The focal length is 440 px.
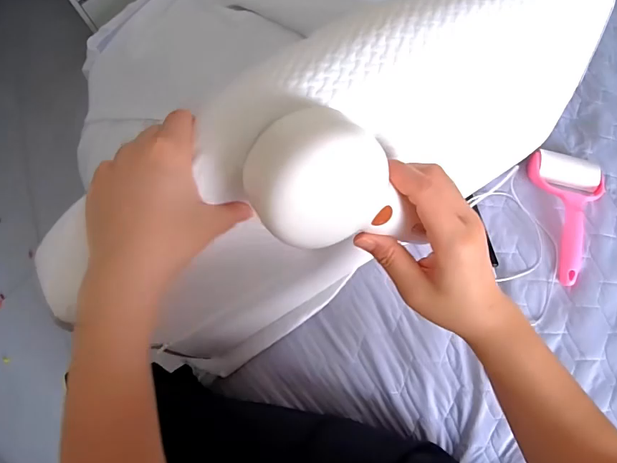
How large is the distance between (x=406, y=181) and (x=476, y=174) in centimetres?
34.6

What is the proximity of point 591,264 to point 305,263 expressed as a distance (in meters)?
0.40

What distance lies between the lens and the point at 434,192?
264 mm

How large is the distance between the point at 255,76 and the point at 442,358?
396 mm

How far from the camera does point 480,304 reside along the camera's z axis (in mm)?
281

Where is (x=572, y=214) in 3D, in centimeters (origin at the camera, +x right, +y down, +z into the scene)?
(35.2, -3.4, 51.9)

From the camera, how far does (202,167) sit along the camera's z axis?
27.0 cm

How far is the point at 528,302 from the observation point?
1.685ft

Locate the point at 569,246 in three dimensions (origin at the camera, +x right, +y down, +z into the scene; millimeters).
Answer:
(346, 11, 515)

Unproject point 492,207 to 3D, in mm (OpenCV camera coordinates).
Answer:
(250, -38, 570)

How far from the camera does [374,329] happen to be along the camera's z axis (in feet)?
1.74

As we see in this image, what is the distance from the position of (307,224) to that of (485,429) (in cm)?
39.8

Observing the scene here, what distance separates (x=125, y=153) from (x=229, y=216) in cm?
8.6

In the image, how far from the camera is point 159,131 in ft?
0.87

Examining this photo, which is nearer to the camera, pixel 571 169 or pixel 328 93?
pixel 328 93

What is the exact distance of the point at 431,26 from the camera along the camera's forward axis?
274 mm

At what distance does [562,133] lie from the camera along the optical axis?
604 millimetres

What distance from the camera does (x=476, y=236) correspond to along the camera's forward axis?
10.65 inches

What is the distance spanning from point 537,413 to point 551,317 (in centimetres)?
26.3
